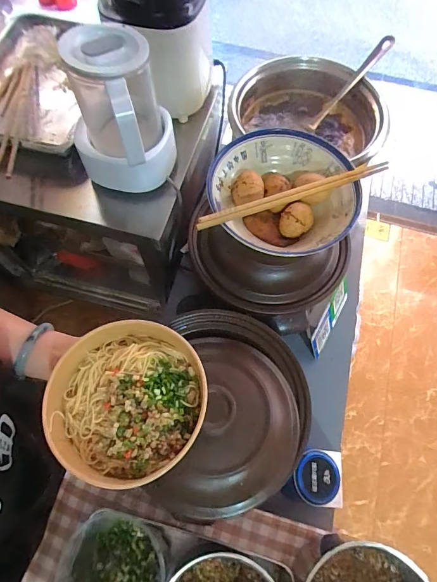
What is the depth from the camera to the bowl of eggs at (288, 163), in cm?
49.2
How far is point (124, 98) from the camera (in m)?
0.540
